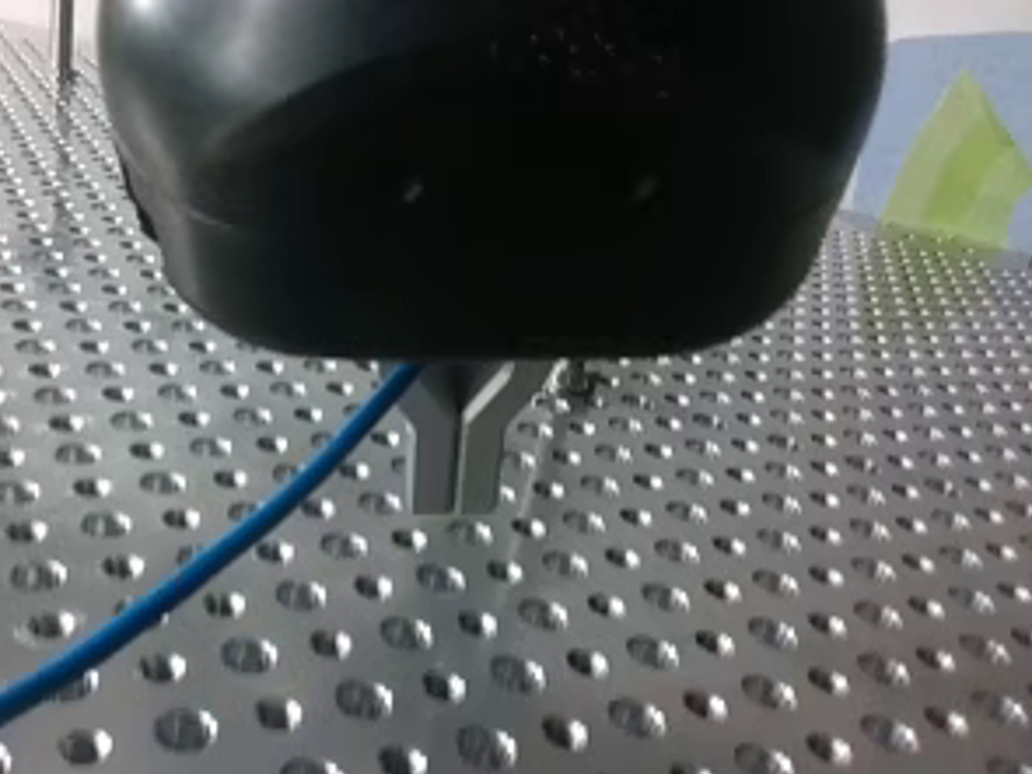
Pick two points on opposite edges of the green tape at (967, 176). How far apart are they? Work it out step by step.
True size ≈ 6.9 cm
Edges: (914, 141), (1022, 191)
Size in pixels = √((1022 - 914)² + (191 - 141)²) = 119 px
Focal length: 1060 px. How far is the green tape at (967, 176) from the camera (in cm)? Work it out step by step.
Distance = focal length · true size / size in pixels = 1060 · 6.9 / 119 = 61.5 cm
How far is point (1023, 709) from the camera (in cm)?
19.3
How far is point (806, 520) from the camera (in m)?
0.25
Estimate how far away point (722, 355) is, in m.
0.35
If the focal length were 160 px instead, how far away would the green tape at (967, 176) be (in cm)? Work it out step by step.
Distance = focal length · true size / size in pixels = 160 · 6.9 / 119 = 9.3 cm
